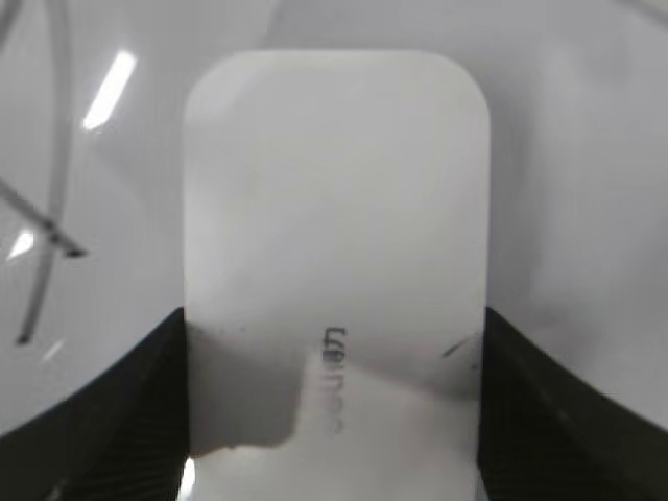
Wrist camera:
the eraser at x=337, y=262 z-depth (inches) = 4.3
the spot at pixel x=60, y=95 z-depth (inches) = 6.0
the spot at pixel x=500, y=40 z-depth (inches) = 5.2
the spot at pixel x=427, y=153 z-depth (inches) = 4.1
